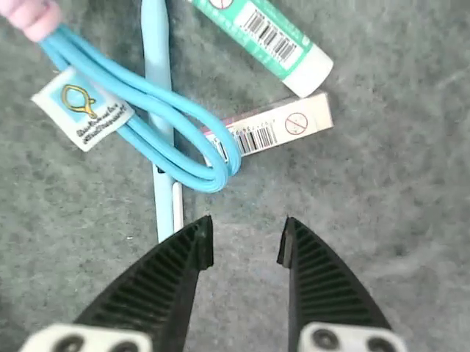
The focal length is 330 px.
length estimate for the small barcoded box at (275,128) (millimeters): 43
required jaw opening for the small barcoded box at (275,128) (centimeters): 2
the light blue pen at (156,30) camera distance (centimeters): 14
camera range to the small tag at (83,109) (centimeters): 14
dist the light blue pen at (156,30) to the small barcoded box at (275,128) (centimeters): 6
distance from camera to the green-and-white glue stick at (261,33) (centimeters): 13
